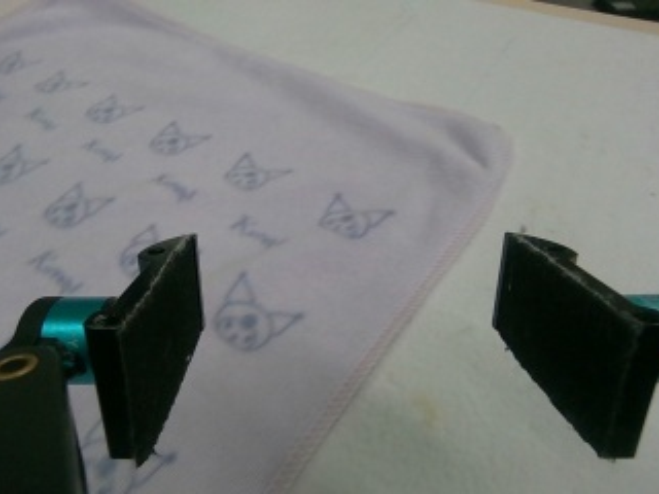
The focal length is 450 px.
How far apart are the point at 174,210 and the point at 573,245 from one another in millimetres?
167

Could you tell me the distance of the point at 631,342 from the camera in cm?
6.8

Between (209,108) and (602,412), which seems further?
(209,108)

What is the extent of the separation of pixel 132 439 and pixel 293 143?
0.179 meters

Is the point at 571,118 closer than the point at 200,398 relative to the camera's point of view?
No

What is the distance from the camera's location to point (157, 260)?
0.087m

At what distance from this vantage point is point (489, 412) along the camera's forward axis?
0.139 metres

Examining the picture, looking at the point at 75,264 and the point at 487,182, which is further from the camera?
the point at 487,182

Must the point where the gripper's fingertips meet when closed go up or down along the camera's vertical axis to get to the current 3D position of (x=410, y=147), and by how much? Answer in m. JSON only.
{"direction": "up", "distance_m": 0.056}

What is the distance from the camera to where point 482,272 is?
0.174 m

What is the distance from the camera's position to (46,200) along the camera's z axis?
0.654 ft

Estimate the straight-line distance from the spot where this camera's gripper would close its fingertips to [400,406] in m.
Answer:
0.054

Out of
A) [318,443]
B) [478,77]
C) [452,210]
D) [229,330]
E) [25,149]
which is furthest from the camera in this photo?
[478,77]

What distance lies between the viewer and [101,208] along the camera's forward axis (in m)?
0.195

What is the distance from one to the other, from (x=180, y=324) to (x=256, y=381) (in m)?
0.061

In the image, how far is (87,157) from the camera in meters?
0.220

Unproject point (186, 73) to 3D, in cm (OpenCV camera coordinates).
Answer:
(-9.0, -10.9, 27.4)

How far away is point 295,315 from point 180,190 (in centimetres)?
8.8

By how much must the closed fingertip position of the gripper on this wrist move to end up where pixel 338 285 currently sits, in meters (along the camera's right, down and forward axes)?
(0.001, 0.008, 0.057)

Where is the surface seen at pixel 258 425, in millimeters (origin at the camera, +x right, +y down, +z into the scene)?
(-22, 54, 135)

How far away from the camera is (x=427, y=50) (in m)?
0.291

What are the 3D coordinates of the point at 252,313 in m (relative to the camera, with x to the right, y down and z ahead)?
(-0.028, 0.024, 0.161)

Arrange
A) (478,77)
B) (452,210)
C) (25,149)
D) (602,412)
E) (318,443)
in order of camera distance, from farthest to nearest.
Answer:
(478,77) → (25,149) → (452,210) → (318,443) → (602,412)

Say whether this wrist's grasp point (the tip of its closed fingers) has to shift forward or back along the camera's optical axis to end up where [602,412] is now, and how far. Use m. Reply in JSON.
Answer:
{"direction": "back", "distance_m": 0.039}

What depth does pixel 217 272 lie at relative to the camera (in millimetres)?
173

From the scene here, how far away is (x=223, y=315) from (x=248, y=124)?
0.392 feet

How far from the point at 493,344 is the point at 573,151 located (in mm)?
123
